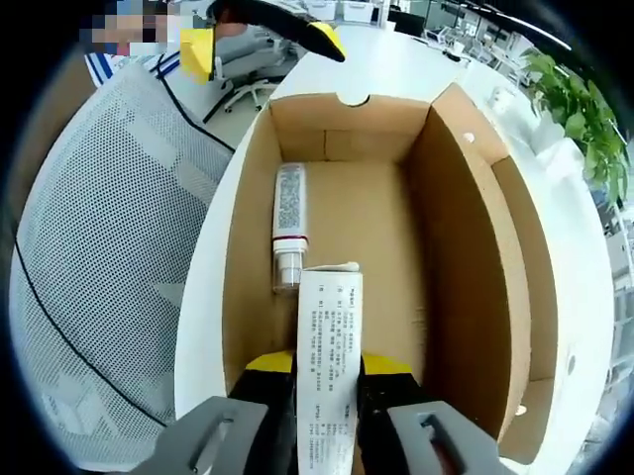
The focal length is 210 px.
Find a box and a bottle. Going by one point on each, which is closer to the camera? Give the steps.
Box: pixel (408, 203), depth ~ 20.2 cm
Bottle: pixel (289, 212), depth ~ 16.9 cm
Depths: 16.9 < 20.2
Closer to the camera: bottle
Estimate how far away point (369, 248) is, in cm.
18.6
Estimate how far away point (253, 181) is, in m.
0.135
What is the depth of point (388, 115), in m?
0.157
